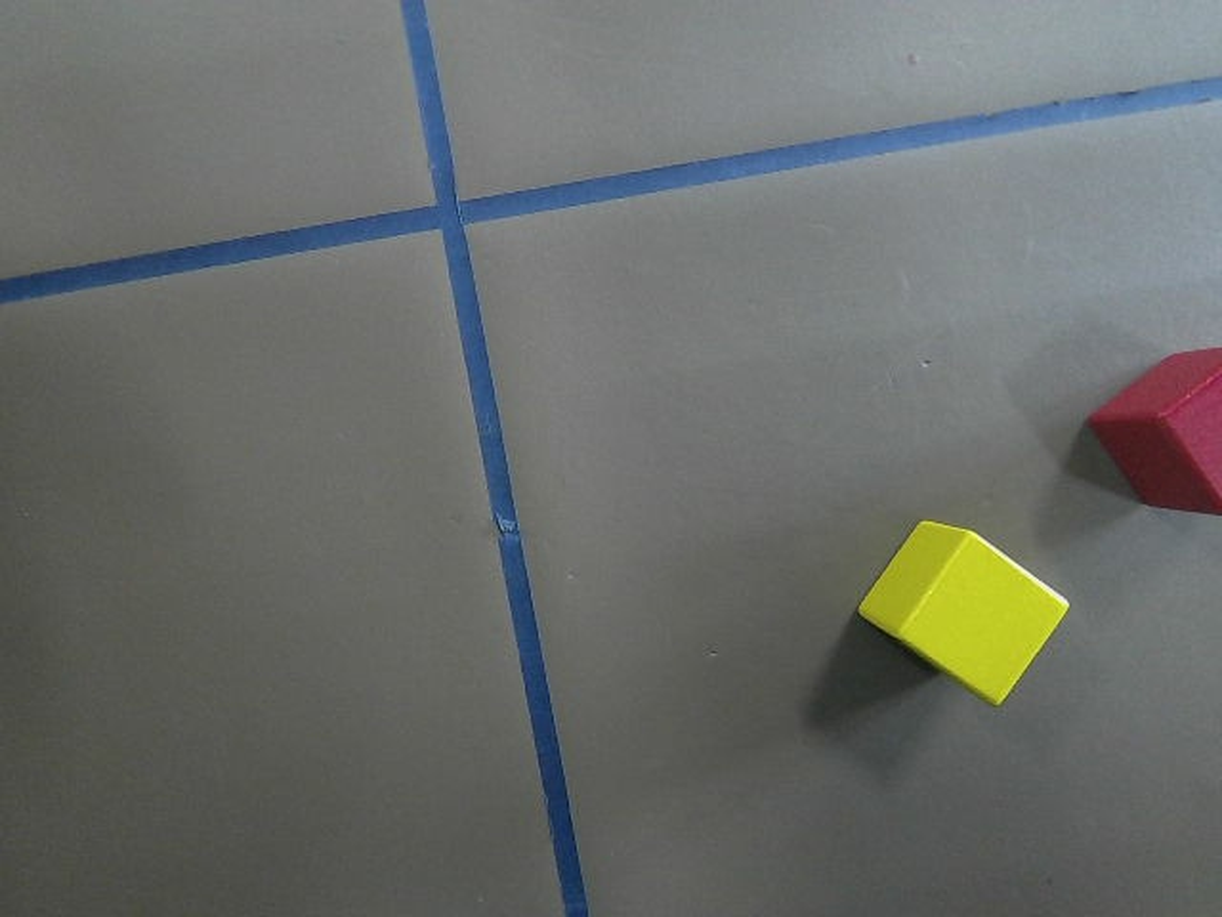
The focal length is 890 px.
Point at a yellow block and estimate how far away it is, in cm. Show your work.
Position in the image: (948, 597)
Opposite edges: (895, 558), (1032, 656)
Size in the image = sqrt((1032 - 895)^2 + (656 - 558)^2) = 168 px
True size ≈ 6.3 cm
Depth = focal length * true size / size in the image = 890 * 6.3 / 168 = 33.4 cm
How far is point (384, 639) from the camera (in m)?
0.38
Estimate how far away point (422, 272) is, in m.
0.37
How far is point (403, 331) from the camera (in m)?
0.37
